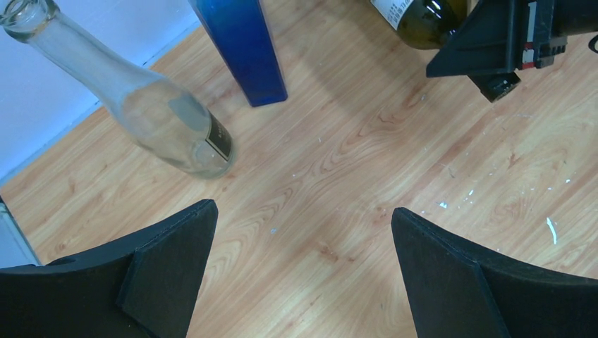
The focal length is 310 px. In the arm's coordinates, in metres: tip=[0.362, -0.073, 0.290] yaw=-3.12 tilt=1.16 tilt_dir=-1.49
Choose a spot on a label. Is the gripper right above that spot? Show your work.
Label: pixel (218, 140)
Going straight down, the gripper lands at: (330, 242)
Offset right in the image ≈ -0.133 m
Offset up in the image ≈ 0.115 m
Image right, in the arm's axes = (cos(yaw), sin(yaw)) = (cos(-3.12), sin(-3.12)) = (-1.000, -0.022)
Image up, in the arm's axes = (-sin(yaw), cos(yaw)) = (0.022, -1.000)
Move = offset right × image right + offset up × image up = -0.133 × (-1.000, -0.022) + 0.115 × (0.022, -1.000) = (0.136, -0.112) m
Target = tip + move = (0.362, -0.073) + (0.136, -0.112) = (0.498, -0.185) m
Distance to move = √(0.136² + (-0.112)²) = 0.176 m
Lined up (within 0.02 m)? 0.176 ≥ 0.02, so no
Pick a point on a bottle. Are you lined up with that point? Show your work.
Bottle: pixel (171, 126)
Going straight down, the gripper lands at: (330, 242)
Offset right in the image ≈ -0.148 m
Offset up in the image ≈ 0.099 m
Image right, in the arm's axes = (cos(yaw), sin(yaw)) = (cos(-3.12), sin(-3.12)) = (-1.000, -0.022)
Image up, in the arm's axes = (-sin(yaw), cos(yaw)) = (0.022, -1.000)
Move = offset right × image right + offset up × image up = -0.148 × (-1.000, -0.022) + 0.099 × (0.022, -1.000) = (0.150, -0.096) m
Target = tip + move = (0.362, -0.073) + (0.150, -0.096) = (0.512, -0.169) m
Distance to move = √(0.150² + (-0.096)²) = 0.178 m
Lined up (within 0.02 m)? 0.178 ≥ 0.02, so no
